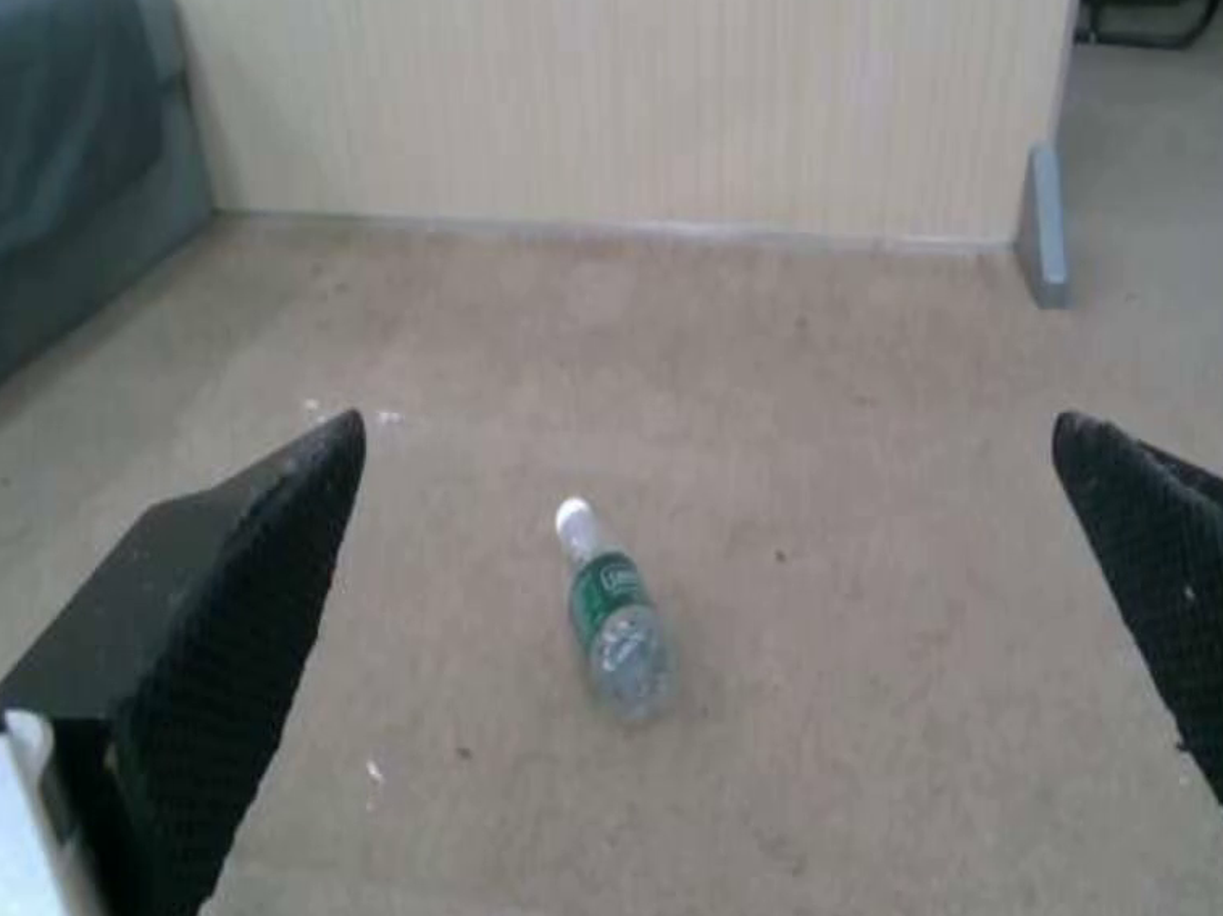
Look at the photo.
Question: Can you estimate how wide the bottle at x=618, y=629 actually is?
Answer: 5.5 centimeters

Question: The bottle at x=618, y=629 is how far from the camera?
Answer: 51.6 centimeters

